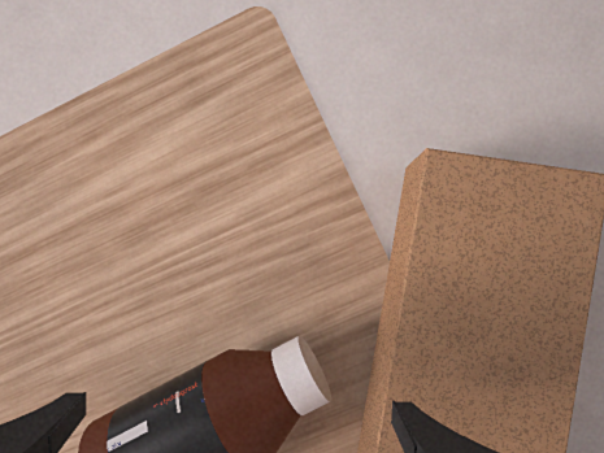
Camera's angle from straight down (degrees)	5°
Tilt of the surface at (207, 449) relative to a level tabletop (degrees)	9°
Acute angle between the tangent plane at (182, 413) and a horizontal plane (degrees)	31°
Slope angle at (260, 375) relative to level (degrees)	45°
